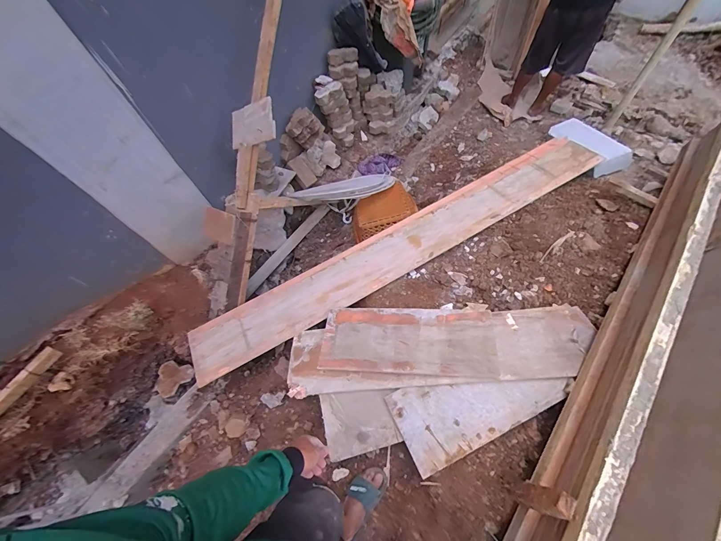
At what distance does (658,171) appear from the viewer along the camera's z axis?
1.728 m

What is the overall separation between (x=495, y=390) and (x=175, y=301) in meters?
1.718

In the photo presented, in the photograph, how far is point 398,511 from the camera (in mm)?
1129

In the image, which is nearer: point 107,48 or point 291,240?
point 107,48

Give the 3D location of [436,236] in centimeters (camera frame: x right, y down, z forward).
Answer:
(40.7, -17.9, 164.5)

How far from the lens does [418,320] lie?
4.593 ft

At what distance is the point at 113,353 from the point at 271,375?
774 millimetres

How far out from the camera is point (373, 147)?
2.449 metres

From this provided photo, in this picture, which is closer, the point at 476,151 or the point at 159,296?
the point at 159,296

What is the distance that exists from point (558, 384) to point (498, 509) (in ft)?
1.630

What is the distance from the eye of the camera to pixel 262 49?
135.2cm

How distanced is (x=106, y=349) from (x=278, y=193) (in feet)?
4.106

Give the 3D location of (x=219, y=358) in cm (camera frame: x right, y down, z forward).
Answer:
(-68.9, 43.1, 150.4)

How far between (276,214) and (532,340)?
5.350ft

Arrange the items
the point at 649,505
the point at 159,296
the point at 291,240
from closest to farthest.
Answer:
the point at 649,505 → the point at 159,296 → the point at 291,240

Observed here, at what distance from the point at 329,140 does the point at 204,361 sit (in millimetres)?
1653

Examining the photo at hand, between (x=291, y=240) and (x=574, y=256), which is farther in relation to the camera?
(x=291, y=240)

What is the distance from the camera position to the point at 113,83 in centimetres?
113.0

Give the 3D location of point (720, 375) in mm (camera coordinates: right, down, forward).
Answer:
(1095, 319, 939)

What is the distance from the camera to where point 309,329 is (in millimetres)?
1529

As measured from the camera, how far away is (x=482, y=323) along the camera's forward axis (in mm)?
1360

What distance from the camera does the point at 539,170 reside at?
1.756 metres

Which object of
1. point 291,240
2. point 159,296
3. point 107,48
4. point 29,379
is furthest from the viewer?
point 291,240
